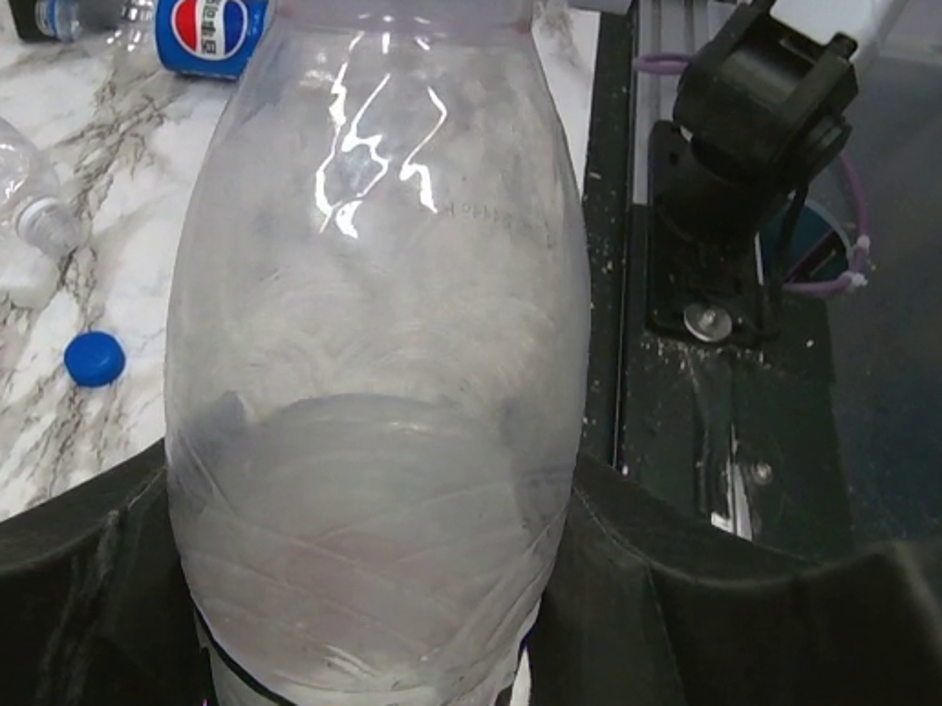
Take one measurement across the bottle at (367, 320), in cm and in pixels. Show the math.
True span ~ 5.3 cm
Opposite edges: (169, 320), (588, 320)
Span in the image = 588 - 169 = 419 px
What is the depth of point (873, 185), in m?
0.528
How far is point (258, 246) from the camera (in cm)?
7.7
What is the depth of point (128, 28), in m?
0.532
